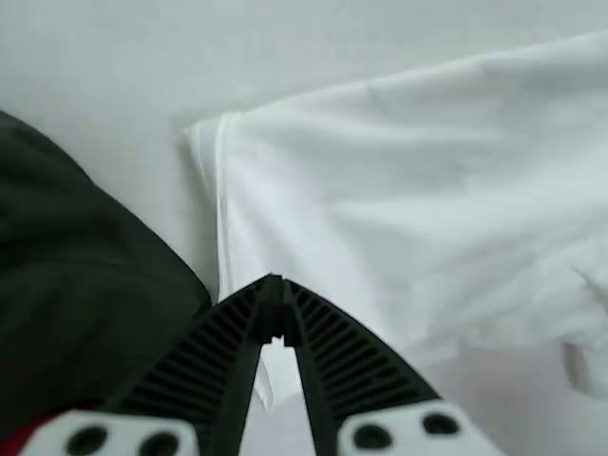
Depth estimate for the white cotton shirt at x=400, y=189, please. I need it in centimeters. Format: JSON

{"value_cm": 20.4}

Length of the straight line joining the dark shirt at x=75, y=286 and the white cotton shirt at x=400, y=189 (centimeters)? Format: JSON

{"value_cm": 15.0}

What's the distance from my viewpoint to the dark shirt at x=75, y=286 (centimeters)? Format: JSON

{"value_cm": 18.0}

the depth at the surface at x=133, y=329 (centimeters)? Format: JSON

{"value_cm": 19.0}

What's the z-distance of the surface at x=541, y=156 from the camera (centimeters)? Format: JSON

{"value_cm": 19.9}

